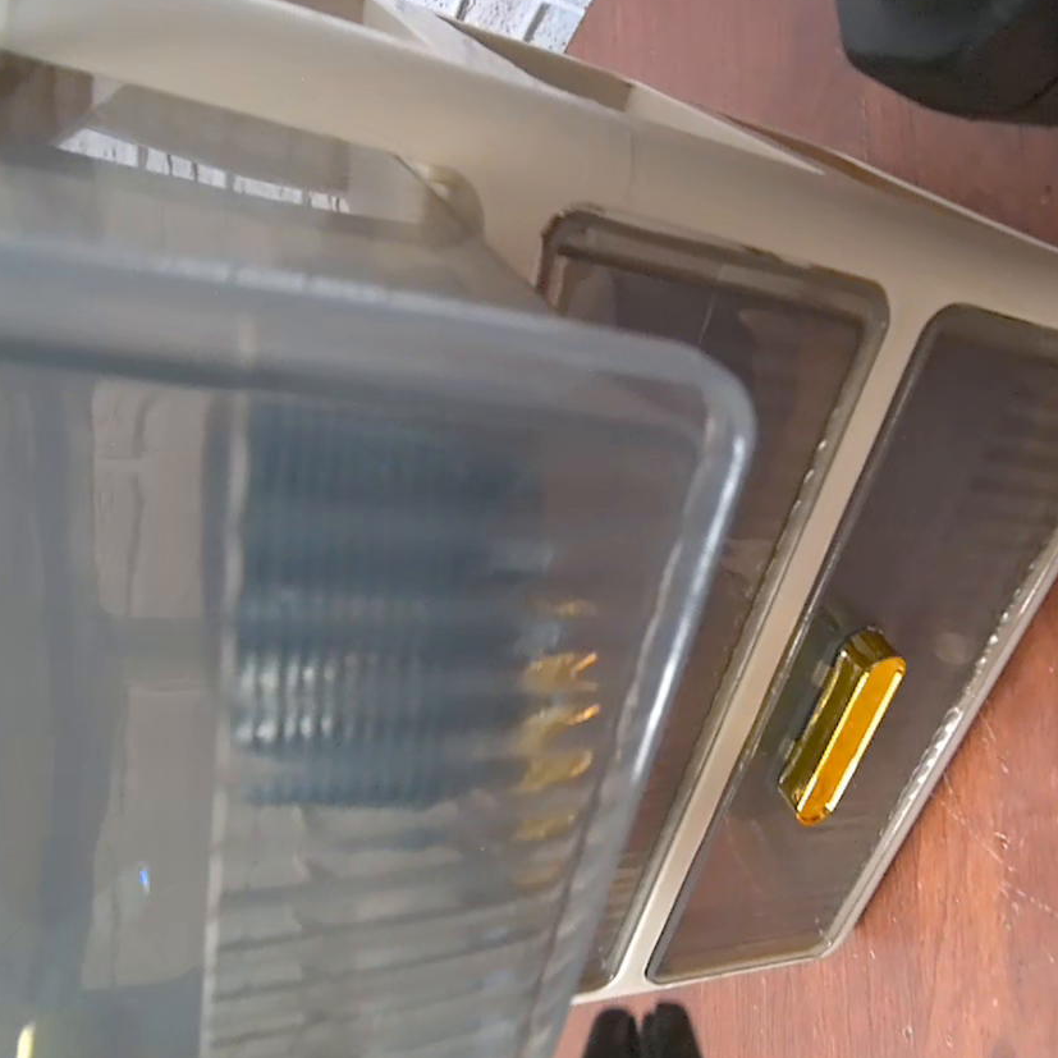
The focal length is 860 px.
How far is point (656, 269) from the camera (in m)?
0.131
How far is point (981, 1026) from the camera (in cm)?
23.2
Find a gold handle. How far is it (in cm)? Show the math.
Location: (865, 672)
Edges: (793, 810), (883, 637)
Size in the image = √((883 - 793)² + (810 - 637)²) = 195 px
Actual size ≈ 4.7 cm
Distance from the camera = focal length × actual size / size in the image = 860 × 4.7 / 195 = 20.7 cm
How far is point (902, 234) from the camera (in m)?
0.145
